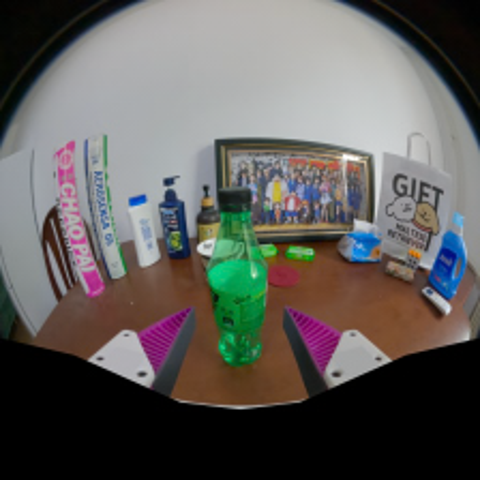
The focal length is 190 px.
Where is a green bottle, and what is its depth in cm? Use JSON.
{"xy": [236, 271], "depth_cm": 17.7}
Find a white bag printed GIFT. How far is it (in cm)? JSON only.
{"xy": [399, 217], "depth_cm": 45.3}
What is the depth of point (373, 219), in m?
0.613
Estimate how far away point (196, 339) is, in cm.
28.6
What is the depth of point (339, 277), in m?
0.436
